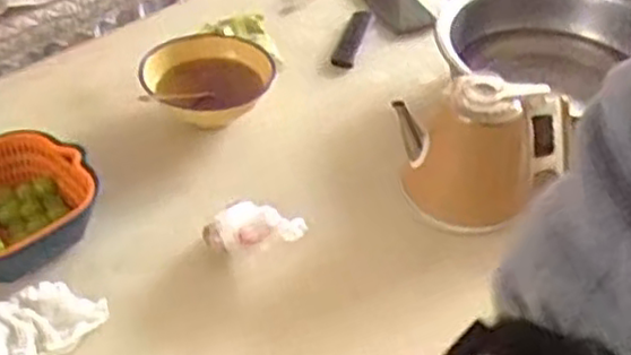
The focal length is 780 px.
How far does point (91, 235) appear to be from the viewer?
883 millimetres

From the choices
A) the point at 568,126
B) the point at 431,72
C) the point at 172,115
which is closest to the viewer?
the point at 568,126

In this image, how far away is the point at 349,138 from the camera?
1.051 m

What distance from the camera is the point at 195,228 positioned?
37.07 inches

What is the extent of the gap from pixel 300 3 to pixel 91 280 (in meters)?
0.599

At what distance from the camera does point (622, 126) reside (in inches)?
10.65

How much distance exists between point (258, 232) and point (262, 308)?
8.2cm

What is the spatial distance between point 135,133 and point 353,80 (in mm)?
325

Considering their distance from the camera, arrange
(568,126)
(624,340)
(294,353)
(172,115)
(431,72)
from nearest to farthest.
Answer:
(624,340) → (294,353) → (568,126) → (172,115) → (431,72)

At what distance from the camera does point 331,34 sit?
4.108ft

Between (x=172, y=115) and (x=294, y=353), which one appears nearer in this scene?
(x=294, y=353)

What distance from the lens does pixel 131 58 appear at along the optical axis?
121.3cm

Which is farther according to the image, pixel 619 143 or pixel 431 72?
pixel 431 72

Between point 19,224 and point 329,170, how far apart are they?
1.316ft

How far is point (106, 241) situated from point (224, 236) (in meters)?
0.144

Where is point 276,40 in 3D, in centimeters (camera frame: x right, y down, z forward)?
(-5.9, -20.6, 116.8)

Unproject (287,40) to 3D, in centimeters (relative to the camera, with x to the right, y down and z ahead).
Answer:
(-4.3, -20.9, 118.7)

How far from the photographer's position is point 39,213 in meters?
0.888

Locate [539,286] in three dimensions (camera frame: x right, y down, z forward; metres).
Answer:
(0.074, 0.036, 0.265)

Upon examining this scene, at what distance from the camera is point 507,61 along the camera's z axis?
1157 millimetres

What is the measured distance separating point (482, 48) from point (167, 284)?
0.582m

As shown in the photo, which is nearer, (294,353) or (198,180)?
(294,353)

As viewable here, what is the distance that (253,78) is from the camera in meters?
1.153
